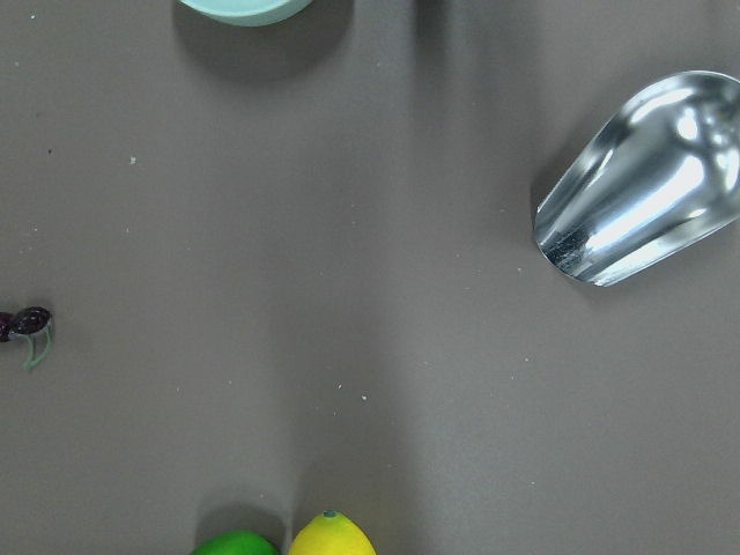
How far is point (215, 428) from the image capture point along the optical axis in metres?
0.40

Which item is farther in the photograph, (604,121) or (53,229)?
(53,229)

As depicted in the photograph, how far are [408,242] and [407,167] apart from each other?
5.3 cm

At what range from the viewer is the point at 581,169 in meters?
0.34

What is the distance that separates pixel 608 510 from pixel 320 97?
1.155 ft

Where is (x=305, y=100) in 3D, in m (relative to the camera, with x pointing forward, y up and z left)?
(0.385, 0.126, 0.047)

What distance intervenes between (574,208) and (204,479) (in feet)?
1.07

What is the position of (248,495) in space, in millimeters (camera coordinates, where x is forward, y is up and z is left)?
(396, -163, 91)

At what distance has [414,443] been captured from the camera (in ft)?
1.25

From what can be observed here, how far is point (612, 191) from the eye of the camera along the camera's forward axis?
34.0cm

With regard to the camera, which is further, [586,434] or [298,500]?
[298,500]

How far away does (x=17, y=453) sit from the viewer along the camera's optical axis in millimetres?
417

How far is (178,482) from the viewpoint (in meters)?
0.40

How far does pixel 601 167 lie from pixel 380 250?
15.4 centimetres

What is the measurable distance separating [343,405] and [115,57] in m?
0.31

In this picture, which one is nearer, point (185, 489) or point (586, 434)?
point (586, 434)

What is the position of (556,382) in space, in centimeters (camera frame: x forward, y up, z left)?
(36.9, -7.4, -12.8)

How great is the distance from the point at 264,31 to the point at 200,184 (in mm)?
120

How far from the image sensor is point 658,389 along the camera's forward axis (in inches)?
14.26

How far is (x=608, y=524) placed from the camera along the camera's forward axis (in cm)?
36.8

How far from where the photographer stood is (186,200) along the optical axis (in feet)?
1.30
